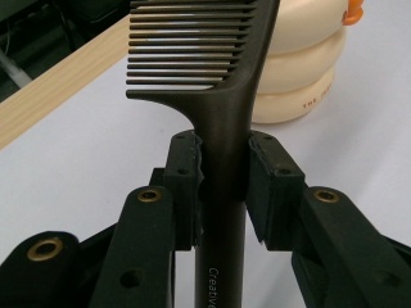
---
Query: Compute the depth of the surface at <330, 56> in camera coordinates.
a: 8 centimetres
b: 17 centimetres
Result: b
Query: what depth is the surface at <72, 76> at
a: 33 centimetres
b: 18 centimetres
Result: a
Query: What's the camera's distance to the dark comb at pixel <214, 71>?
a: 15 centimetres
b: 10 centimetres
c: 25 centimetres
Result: b
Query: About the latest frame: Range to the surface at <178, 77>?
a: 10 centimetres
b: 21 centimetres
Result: a
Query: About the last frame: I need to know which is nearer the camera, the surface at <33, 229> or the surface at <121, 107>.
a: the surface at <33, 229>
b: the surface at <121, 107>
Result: a
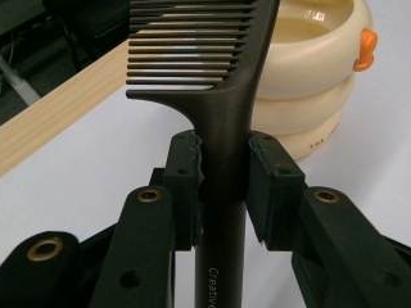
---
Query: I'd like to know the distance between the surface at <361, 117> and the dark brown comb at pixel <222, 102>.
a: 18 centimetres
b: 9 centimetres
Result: a
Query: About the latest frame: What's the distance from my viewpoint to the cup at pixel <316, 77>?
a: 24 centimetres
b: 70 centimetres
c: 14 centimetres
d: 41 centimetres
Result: c
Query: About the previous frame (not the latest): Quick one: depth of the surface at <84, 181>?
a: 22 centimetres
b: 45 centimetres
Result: a
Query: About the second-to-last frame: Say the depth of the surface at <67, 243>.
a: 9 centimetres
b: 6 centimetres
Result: b
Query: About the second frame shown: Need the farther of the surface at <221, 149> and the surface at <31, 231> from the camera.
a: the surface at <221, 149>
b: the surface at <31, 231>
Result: b
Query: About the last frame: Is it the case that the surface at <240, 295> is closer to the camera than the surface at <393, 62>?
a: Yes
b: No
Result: a
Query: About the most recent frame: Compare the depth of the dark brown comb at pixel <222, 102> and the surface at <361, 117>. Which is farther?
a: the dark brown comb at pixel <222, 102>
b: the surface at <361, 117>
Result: b
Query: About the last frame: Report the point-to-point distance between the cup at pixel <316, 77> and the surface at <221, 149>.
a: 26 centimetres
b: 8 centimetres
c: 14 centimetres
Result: b
